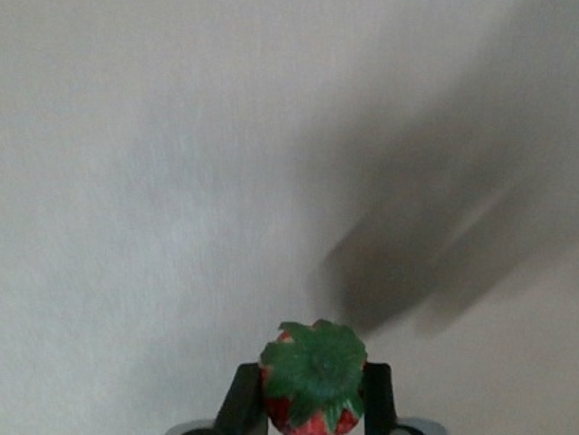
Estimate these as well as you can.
**distance from camera to the surface at column 176, row 359?**
0.211 m

**What distance is the surface at column 326, row 46 from the camera at?**
0.161 m

**Checking: how far is the surface at column 463, row 134 from my camera right now?**
0.162 m

**When you look at this photo, can you tell me which of the two, the surface at column 163, row 118 or the surface at column 573, row 39, is positioned farther away from the camera that took it?**
The surface at column 163, row 118

**Estimate how far from the lens the surface at column 248, row 270 is.**
0.192 m

**Tell me the distance from the camera to the surface at column 218, row 275.**
0.195 m

**Not the pixel distance, the real one: how far is the surface at column 163, row 118 from the surface at column 326, row 46?**
0.056 m

